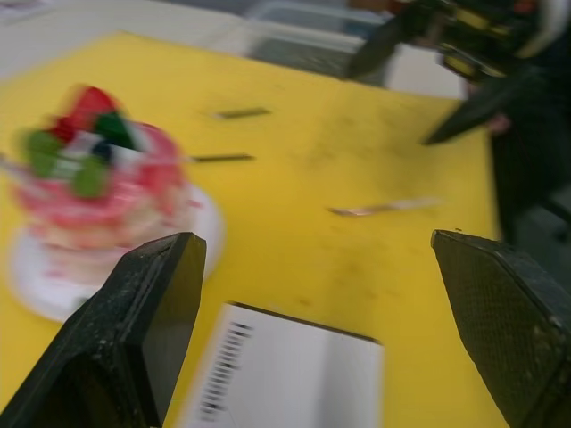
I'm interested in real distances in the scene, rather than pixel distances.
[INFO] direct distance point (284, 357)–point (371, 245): 10.5 cm
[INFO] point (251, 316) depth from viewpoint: 19.0 cm
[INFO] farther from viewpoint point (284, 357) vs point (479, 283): point (284, 357)
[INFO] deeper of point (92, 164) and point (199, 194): point (199, 194)
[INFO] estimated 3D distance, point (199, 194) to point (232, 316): 9.6 cm
